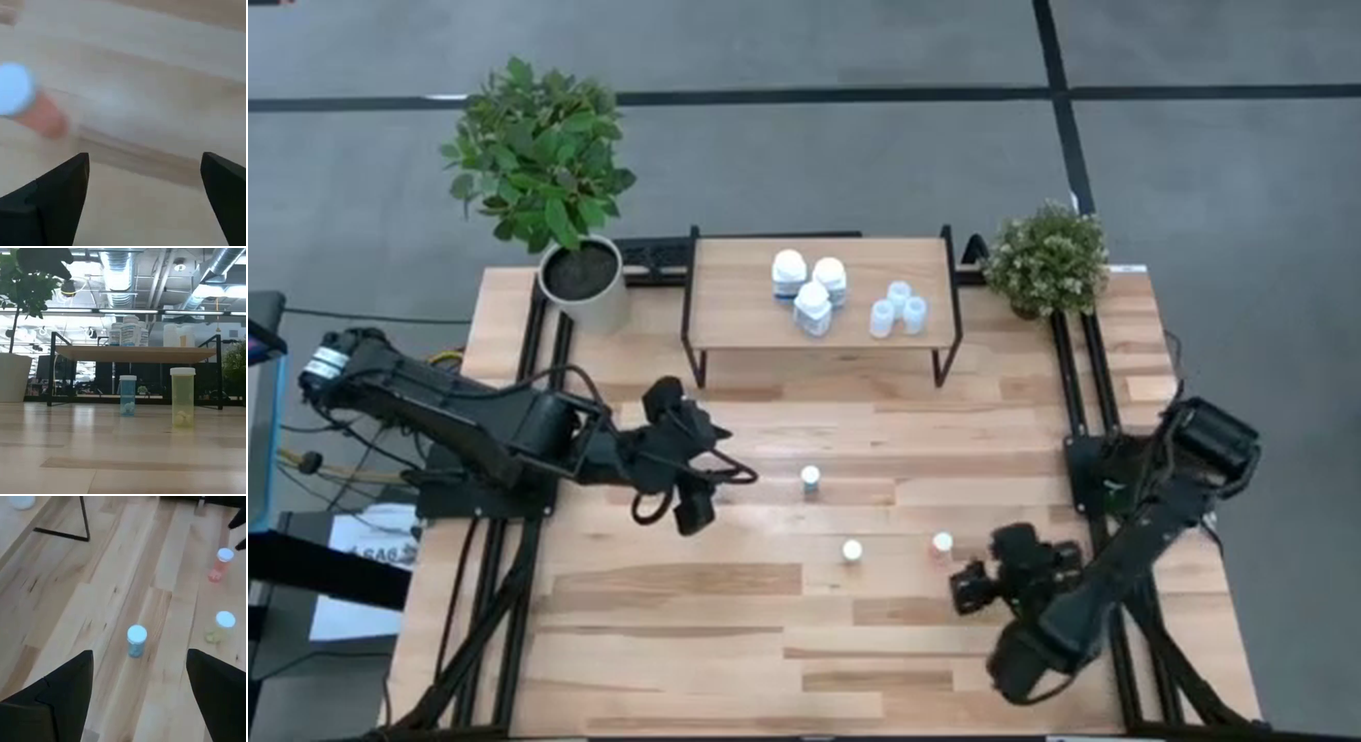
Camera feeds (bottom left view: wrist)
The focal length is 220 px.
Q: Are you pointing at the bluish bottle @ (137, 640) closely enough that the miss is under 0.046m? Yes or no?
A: no
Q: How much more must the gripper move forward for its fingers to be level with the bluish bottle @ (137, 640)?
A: approximately 0.173m
